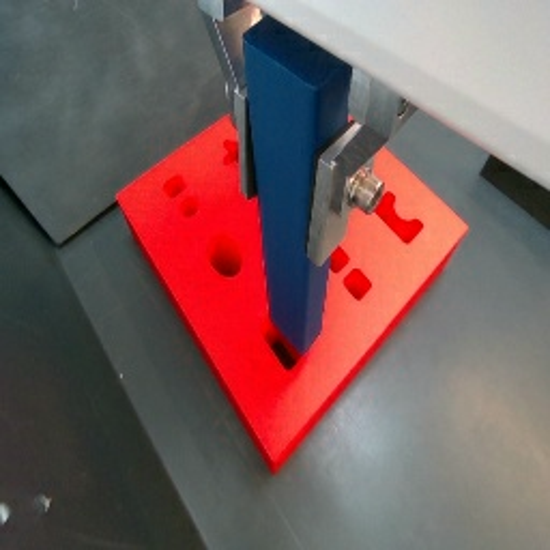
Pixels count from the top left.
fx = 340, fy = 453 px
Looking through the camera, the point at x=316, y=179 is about 117 mm away.
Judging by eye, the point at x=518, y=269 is 336 mm from the camera.
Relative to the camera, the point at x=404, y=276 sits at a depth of 275 mm.
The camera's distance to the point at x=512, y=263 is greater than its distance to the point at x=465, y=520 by 90 mm.
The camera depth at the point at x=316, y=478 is 261 mm.
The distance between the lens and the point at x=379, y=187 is 113 mm.
